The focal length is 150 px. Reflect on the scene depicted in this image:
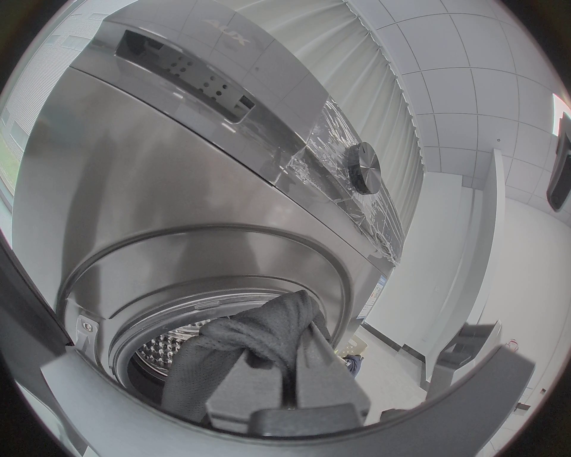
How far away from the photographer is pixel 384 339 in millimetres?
1631

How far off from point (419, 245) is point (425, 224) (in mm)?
351

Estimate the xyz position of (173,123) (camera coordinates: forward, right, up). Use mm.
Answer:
(69, -67, 63)

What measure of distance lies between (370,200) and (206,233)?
0.19 m

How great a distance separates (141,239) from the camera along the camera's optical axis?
0.08 m

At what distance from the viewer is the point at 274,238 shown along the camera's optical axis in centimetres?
13.6

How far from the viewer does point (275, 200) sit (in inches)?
4.68

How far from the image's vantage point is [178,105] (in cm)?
6.7

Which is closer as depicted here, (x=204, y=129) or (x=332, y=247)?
(x=204, y=129)

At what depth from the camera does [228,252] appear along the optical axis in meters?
0.12

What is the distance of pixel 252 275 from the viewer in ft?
0.46

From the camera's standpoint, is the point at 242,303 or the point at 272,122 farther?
the point at 242,303

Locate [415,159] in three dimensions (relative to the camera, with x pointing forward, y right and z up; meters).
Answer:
(1.667, 1.848, 0.963)

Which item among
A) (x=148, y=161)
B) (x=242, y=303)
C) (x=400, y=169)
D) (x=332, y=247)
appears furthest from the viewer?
(x=400, y=169)

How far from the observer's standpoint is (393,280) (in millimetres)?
1905

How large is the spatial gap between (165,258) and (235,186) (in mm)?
73

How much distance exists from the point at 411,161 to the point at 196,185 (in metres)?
2.42

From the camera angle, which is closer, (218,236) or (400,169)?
(218,236)

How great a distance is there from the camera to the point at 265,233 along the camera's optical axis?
0.419 ft

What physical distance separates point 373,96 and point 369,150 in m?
1.40

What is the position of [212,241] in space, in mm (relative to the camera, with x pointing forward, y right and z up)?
(109, -54, -10)

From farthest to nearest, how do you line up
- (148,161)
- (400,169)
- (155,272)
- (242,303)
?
1. (400,169)
2. (242,303)
3. (155,272)
4. (148,161)

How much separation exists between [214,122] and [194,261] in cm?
9.9
